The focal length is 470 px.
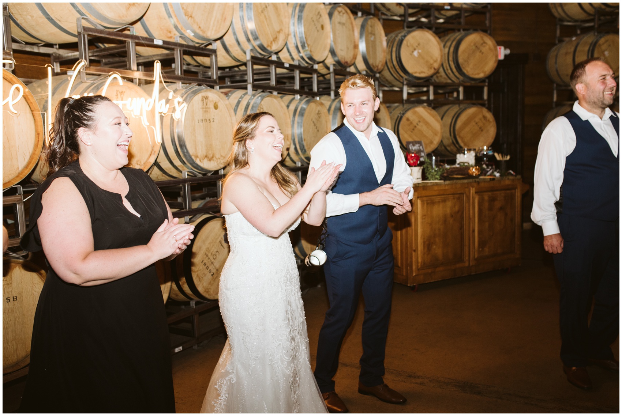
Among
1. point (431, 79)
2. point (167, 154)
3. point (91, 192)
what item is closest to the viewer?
point (91, 192)

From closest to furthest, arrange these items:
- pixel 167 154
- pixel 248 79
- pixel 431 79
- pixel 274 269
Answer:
pixel 274 269, pixel 167 154, pixel 248 79, pixel 431 79

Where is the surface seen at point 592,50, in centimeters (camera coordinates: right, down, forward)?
(397, -222, 658)

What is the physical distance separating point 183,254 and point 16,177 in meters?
1.19

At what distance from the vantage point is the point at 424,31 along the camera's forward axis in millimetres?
5539

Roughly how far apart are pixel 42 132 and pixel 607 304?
3.27 metres

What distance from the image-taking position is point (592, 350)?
9.52 feet

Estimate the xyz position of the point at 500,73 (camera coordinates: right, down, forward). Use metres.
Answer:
(3.03, -2.15, 7.46)

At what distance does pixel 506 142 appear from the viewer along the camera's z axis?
752cm

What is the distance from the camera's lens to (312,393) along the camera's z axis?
83.0 inches

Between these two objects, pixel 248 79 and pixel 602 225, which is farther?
pixel 248 79

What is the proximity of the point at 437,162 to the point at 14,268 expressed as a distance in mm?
5031

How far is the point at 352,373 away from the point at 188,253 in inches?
52.8

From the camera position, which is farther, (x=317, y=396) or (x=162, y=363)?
(x=317, y=396)

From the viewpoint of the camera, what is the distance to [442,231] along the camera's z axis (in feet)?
15.4

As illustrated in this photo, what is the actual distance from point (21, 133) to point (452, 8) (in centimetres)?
564

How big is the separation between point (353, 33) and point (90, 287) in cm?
402

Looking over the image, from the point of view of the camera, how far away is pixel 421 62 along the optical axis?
18.2ft

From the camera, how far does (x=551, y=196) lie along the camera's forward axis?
2.69 m

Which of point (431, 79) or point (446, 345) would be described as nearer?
point (446, 345)

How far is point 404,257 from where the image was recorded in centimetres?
461

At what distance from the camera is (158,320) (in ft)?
5.80

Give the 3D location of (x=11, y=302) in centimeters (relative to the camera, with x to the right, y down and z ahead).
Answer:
(-149, 47, 231)
